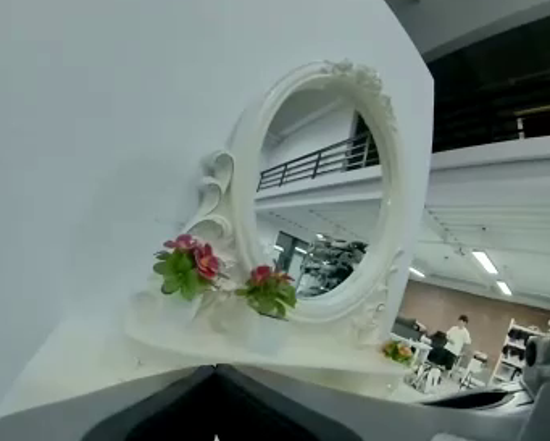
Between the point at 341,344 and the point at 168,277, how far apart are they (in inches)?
19.91

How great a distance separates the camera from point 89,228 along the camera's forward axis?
343mm

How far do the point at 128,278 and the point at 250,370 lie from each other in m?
0.380

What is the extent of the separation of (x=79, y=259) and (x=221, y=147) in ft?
1.129

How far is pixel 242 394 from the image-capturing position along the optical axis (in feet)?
0.258

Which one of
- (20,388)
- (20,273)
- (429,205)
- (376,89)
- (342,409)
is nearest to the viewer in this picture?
(342,409)

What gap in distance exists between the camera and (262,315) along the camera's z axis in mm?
358

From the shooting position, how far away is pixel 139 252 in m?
0.389

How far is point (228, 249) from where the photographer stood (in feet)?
1.470

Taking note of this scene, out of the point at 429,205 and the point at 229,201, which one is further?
the point at 429,205

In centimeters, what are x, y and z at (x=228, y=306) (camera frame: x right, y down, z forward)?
(-8.8, 16.7, 44.9)

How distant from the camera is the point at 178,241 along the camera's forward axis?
337mm

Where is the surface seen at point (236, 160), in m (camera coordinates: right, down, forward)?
(-0.069, -0.112, 0.446)

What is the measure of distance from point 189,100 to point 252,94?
14.1cm

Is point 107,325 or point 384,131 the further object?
point 384,131

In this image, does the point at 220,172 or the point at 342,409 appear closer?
the point at 342,409

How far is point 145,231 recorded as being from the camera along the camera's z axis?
0.397 metres

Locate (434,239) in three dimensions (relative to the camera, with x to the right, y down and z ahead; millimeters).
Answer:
(2828, 285, 4106)

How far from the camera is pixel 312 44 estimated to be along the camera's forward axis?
0.598m

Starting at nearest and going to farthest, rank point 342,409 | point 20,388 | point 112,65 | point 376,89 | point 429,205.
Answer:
point 342,409
point 20,388
point 112,65
point 376,89
point 429,205

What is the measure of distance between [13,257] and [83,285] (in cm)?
13.9

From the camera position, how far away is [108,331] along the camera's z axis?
0.349 meters

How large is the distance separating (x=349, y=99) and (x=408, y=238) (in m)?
0.461
